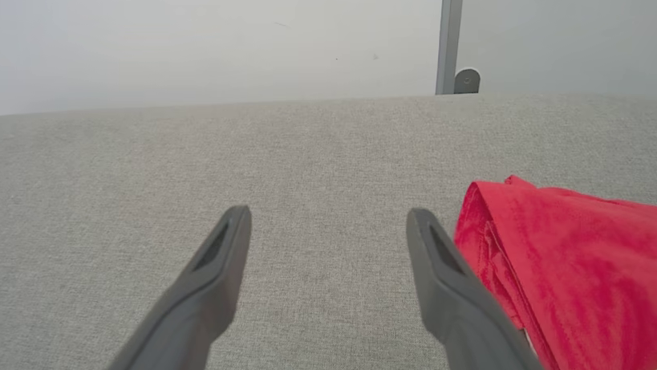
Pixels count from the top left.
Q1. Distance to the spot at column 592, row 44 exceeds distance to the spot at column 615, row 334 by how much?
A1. 18.5 inches.

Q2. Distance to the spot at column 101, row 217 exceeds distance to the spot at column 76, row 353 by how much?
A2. 3.1 inches.

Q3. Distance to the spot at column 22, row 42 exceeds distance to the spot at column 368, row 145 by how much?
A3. 13.1 inches.

